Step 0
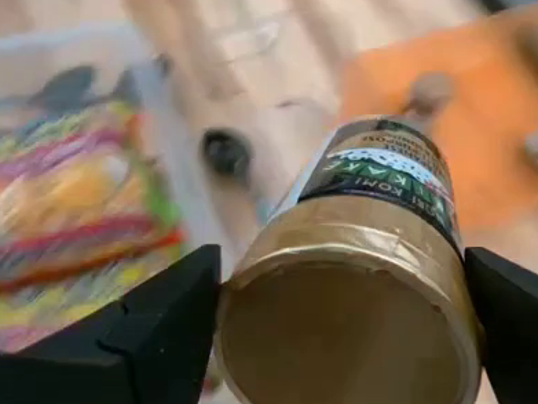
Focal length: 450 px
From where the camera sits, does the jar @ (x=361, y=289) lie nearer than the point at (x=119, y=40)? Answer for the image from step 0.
yes
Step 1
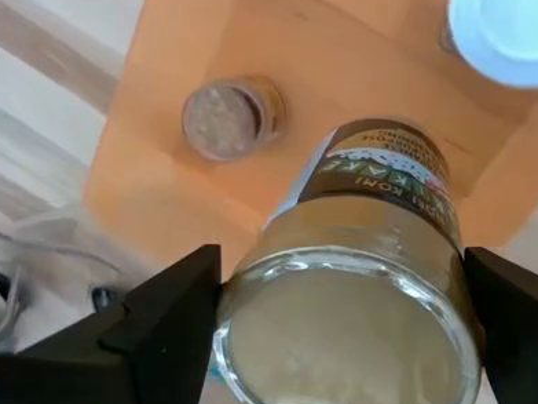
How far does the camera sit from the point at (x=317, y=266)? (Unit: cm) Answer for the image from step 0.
In camera coordinates, the point at (x=317, y=266) has a depth of 8.8 centimeters.
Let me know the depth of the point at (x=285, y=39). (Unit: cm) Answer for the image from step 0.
From the look of it, the point at (x=285, y=39) is 49.6 centimeters from the camera.
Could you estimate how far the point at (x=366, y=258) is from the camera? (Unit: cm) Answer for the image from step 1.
The distance from the camera to the point at (x=366, y=258) is 8.3 centimeters.
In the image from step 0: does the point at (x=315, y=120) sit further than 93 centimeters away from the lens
no
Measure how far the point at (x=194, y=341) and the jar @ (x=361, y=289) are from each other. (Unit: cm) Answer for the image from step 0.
As the crow flies, the point at (x=194, y=341) to the jar @ (x=361, y=289) is 3.3 centimeters.
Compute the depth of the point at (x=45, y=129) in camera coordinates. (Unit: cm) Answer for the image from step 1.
The point at (x=45, y=129) lies at roughly 33.8 centimeters from the camera.
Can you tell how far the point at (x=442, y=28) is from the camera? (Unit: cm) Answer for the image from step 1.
From the look of it, the point at (x=442, y=28) is 21.6 centimeters from the camera.
